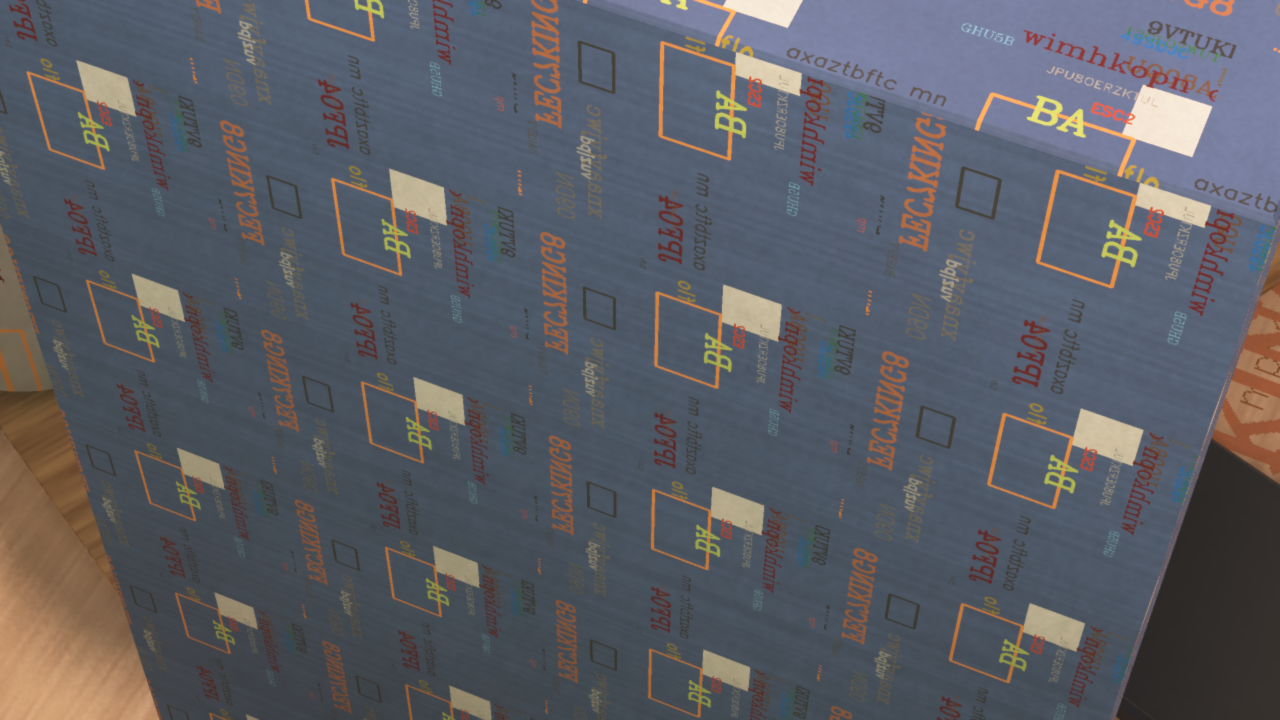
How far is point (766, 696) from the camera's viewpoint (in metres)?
0.424

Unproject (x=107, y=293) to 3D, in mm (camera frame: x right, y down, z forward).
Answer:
(-87, -11, 411)

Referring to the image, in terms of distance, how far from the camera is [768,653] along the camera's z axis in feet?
1.354

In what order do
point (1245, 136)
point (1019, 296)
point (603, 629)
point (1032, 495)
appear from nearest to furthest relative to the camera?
point (1245, 136) < point (1019, 296) < point (1032, 495) < point (603, 629)

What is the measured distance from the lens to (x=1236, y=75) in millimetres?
299

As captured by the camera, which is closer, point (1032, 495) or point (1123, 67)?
point (1123, 67)

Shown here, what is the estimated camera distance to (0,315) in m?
0.582

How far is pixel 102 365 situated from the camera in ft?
1.415

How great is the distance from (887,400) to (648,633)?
0.315 feet

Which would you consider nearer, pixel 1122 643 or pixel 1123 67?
pixel 1123 67

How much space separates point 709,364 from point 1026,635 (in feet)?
0.217

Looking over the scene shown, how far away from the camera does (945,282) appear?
31.9 cm

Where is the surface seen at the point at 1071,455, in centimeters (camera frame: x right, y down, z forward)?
(5.8, 1.3, 33.6)

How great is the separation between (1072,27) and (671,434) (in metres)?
0.099

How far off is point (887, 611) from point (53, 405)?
29.0cm

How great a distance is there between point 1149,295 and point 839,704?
0.433 feet

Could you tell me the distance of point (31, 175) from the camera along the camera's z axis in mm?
392

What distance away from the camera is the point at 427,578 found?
1.452 feet

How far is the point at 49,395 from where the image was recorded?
614 mm

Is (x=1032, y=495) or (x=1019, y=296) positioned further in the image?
(x=1032, y=495)

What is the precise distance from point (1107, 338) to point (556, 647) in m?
0.157

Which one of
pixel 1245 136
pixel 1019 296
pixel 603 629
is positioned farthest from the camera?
pixel 603 629

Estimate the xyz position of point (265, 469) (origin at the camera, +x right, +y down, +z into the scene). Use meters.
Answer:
(-0.065, 0.019, 0.436)
